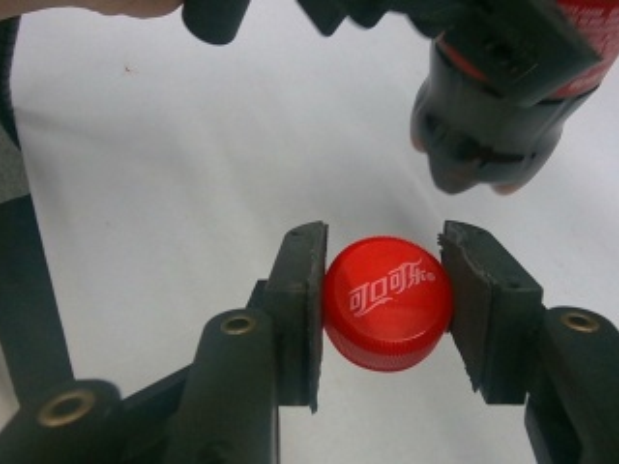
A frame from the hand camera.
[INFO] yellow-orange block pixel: No yellow-orange block visible
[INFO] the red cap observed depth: 9.0 cm
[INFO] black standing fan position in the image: No black standing fan in this image
